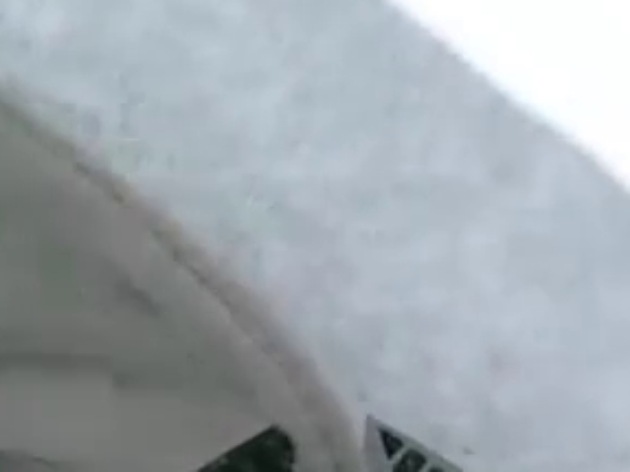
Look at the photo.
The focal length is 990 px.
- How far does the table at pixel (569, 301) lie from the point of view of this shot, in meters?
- 0.494 m
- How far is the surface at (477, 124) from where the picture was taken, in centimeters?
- 52.0 cm
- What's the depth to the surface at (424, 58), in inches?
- 20.7 in
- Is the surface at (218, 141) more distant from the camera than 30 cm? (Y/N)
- Y
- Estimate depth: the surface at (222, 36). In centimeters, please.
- 48.2 cm
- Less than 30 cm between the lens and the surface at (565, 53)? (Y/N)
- N
